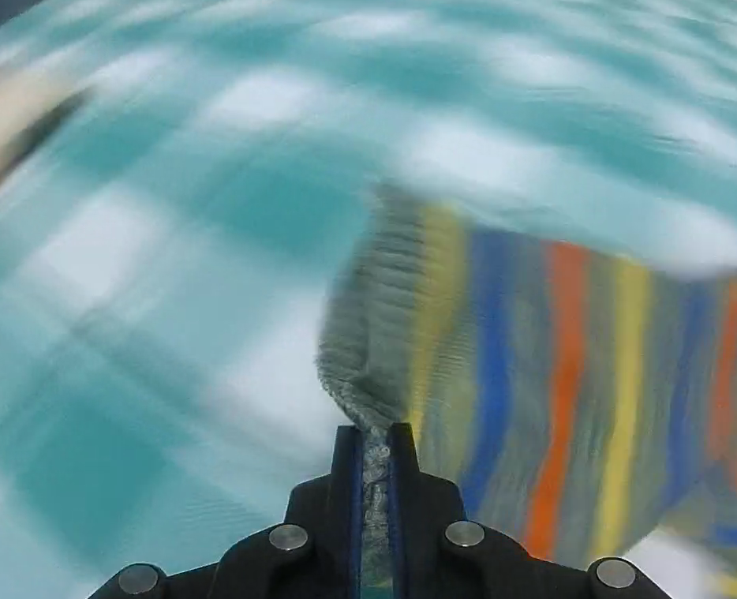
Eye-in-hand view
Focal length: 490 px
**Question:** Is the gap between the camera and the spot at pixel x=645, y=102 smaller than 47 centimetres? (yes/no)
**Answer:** yes

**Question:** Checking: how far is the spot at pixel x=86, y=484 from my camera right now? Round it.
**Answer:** 18 centimetres

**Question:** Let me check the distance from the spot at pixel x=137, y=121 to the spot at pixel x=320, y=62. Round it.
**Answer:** 16 centimetres

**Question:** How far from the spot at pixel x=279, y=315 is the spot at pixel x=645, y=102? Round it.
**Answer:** 36 centimetres

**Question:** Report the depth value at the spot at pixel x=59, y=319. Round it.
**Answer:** 23 centimetres

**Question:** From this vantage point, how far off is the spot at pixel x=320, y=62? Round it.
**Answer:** 37 centimetres

